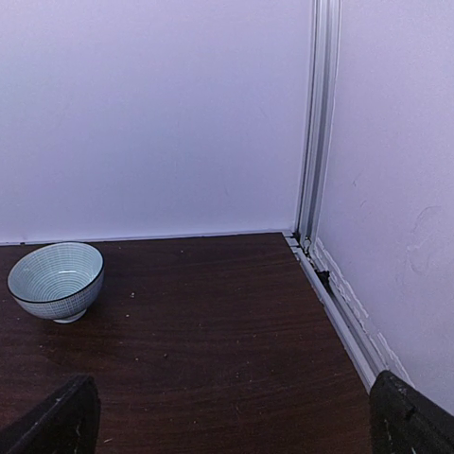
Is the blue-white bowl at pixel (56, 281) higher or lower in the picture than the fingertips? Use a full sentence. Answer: In the picture, the blue-white bowl at pixel (56, 281) appears higher than the fingertips.
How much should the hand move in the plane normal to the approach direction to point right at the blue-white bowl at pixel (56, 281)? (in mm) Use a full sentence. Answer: To line the gripper up with the blue-white bowl at pixel (56, 281) in its own frame, it should move 203 mm to the left and 108 mm down.
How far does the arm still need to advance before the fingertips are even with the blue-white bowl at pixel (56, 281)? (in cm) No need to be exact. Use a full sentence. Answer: The forward distance from the fingertips along the approach axis to the blue-white bowl at pixel (56, 281) is 22 cm.
